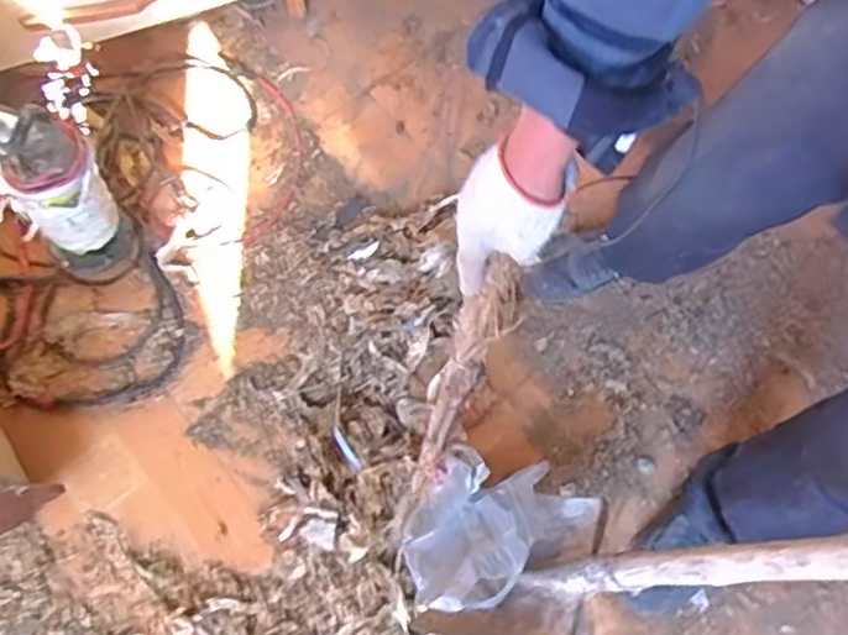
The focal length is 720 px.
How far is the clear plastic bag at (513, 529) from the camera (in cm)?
94.0
